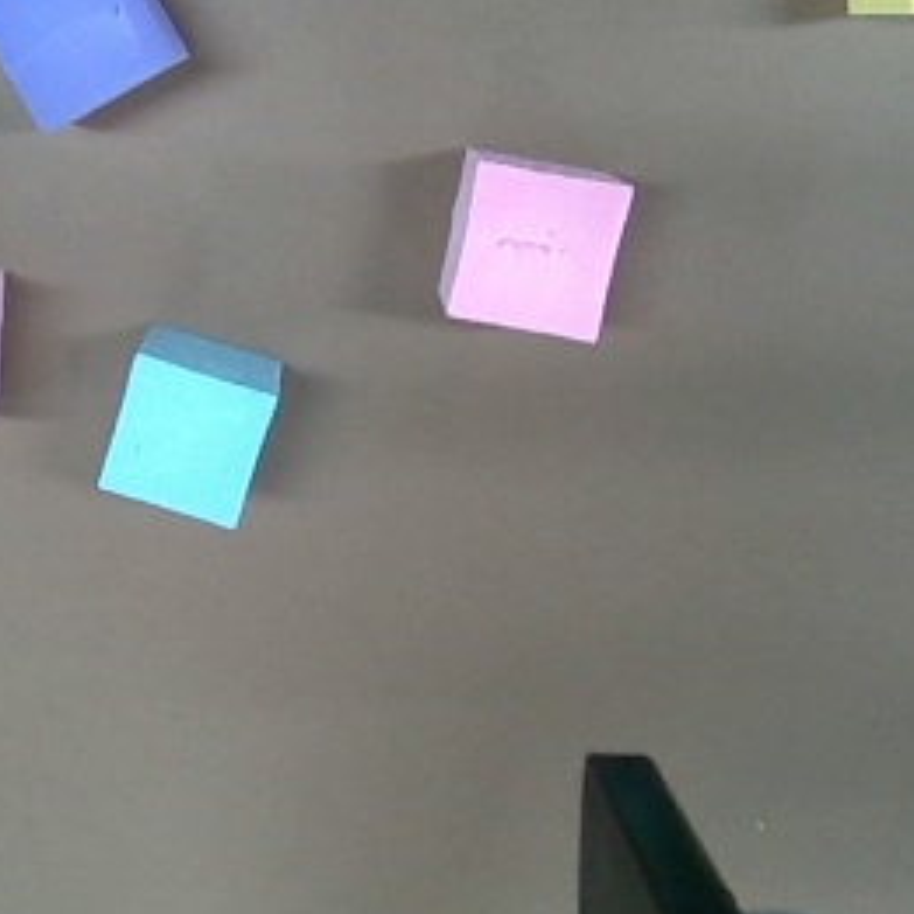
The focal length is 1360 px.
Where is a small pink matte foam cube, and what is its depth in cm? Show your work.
Pixel: (530, 253)
Endpoints: (521, 327), (550, 164)
Apparent size = sqrt((550 - 521)^2 + (327 - 164)^2) = 166 px
True size ≈ 6.4 cm
Depth = focal length * true size / apparent size = 1360 * 6.4 / 166 = 52.4 cm
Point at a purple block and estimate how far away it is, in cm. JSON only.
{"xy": [82, 33], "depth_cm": 51.9}
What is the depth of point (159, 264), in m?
0.597
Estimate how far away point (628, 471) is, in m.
0.608
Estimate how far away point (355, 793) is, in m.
0.647
